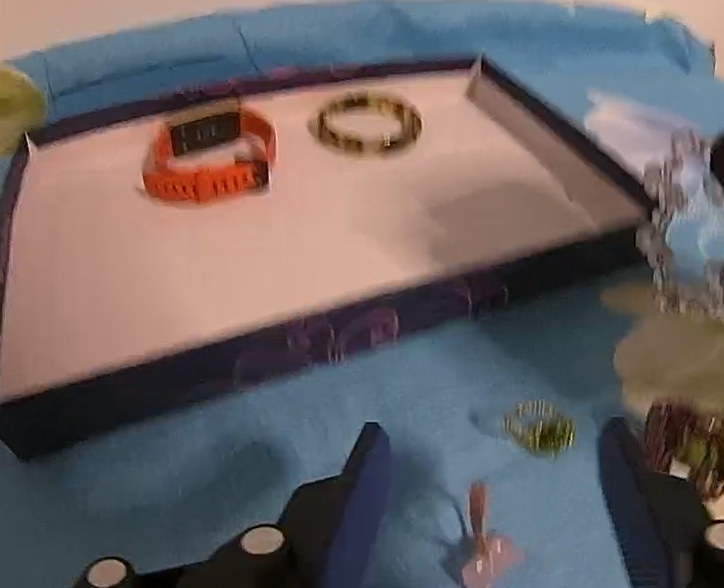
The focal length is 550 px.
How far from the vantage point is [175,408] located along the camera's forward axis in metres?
0.179

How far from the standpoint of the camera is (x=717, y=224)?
0.894 feet

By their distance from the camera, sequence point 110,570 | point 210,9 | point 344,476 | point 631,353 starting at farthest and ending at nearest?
point 210,9 → point 631,353 → point 344,476 → point 110,570

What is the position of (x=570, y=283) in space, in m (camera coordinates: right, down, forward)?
(0.091, -0.005, 0.228)

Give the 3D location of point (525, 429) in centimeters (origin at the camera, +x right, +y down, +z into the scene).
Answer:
(5.5, 4.7, 17.8)

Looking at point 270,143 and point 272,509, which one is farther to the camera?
point 270,143

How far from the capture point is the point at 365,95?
0.330 metres

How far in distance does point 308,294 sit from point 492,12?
339 millimetres

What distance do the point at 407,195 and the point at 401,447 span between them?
13.8 centimetres

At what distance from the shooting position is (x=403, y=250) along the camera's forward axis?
242mm

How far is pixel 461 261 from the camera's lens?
0.238 m

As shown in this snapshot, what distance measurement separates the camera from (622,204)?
0.839 ft

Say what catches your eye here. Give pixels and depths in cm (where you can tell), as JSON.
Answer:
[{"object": "tray", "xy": [310, 334], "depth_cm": 18.1}, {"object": "pink ring", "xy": [483, 544]}, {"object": "clear bead bracelet", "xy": [701, 236]}]

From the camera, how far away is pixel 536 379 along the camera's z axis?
195 millimetres

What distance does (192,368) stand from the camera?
0.554 feet

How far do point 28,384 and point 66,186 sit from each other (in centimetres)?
12.8

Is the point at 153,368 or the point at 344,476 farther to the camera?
the point at 153,368

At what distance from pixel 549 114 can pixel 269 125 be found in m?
0.160
